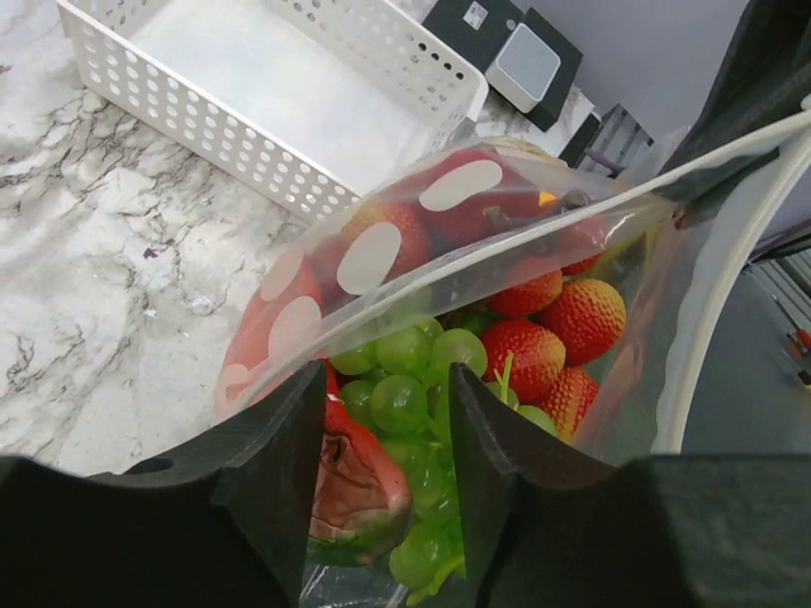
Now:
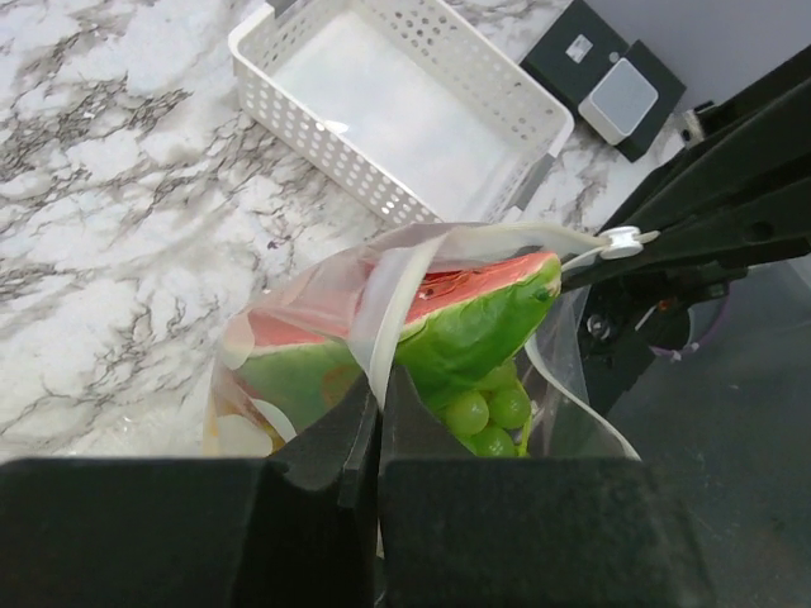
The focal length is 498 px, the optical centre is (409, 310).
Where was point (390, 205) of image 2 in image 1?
[295, 190]
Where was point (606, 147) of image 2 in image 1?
[517, 117]
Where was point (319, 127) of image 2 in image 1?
[193, 96]
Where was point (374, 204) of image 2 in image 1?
[275, 191]
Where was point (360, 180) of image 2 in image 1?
[254, 162]
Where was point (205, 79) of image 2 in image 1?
[28, 49]
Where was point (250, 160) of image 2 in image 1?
[105, 149]
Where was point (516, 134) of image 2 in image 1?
[425, 106]
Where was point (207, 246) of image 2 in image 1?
[57, 263]
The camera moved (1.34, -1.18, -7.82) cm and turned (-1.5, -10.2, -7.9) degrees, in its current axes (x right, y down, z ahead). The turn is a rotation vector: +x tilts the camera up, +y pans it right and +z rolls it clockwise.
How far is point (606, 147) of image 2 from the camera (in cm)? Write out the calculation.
Same point in image 1: (517, 117)
Lens distortion: small
Corrected for the turn = (517, 117) rotated by (1.5, 10.2, 7.9) degrees = (645, 114)
Disparity in x = 645 - 606 = 39 px
Pixels from centre = 645 - 409 = 236 px
Depth = (focal length × move right - pixels from centre × move ahead) / disparity = (498 × 1.34 - 236 × (-7.82)) / 39 = (667.32 - (-1845.52)) / 39 = 2512.84 / 39 = 64.4 cm
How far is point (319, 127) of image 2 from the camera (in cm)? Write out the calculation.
Same point in image 1: (193, 96)
Lens distortion: small
Corrected for the turn = (193, 96) rotated by (1.5, 10.2, 7.9) degrees = (320, 72)
Disparity in y = 72 - 127 = -55 px
Pixels from centre = 72 - 310 = -238 px
Depth = (focal length × move down - pixels from centre × move ahead) / disparity = (498 × (-1.18) - (-238) × (-7.82)) / (-55) = (-587.64 - 1861.16) / (-55) = -2448.8 / (-55) = 44.5 cm
